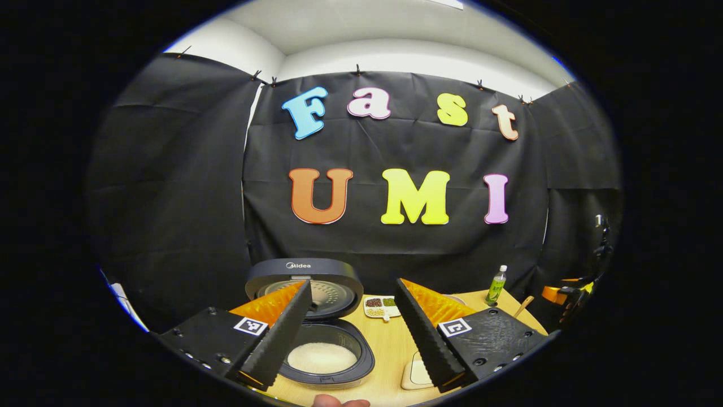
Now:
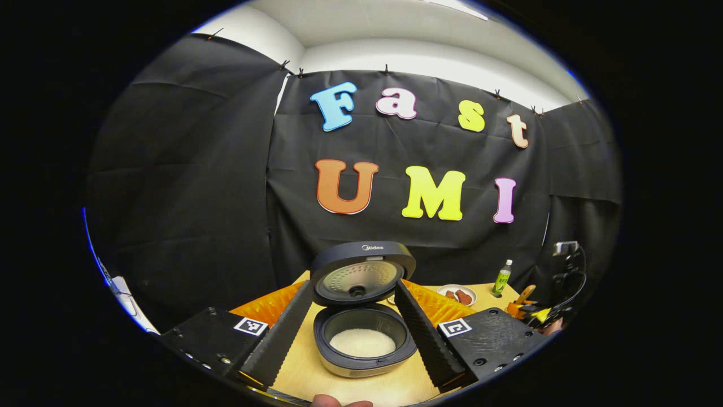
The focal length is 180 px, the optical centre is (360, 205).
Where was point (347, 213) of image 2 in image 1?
[323, 223]
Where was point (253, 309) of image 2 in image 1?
on the gripper
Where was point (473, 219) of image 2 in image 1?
[461, 221]
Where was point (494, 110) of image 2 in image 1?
[477, 102]
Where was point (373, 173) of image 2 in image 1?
[347, 179]
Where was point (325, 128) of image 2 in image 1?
[297, 136]
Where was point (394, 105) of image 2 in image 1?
[366, 106]
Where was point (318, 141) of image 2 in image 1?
[291, 150]
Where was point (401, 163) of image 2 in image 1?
[377, 167]
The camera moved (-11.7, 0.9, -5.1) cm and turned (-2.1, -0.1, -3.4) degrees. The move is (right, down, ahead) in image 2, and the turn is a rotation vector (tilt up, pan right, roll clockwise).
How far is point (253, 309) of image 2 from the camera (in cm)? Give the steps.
In image 1: it moves with the camera, so can't triangulate
Depth ≈ 8.1 cm
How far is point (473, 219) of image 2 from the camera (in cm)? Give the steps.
In image 1: (461, 221)
Lens distortion: too large to triangulate
Depth ≈ 81.9 cm
